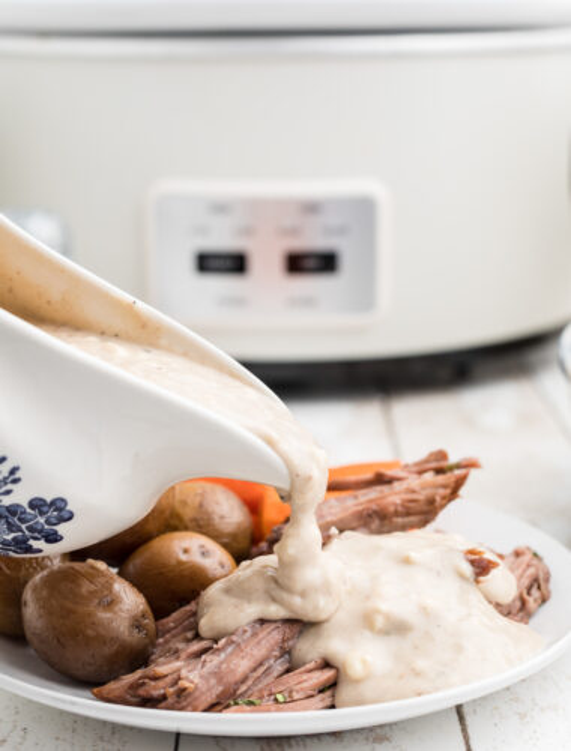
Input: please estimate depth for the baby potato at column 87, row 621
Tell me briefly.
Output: Close to 70.9 cm.
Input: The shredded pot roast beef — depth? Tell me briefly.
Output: Approximately 70.5 cm.
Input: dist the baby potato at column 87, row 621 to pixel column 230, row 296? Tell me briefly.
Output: Estimated: 41.8 cm.
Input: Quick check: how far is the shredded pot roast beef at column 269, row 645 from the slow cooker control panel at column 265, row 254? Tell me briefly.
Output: Straight line: 42.4 cm.
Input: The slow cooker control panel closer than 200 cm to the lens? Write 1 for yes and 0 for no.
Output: 1
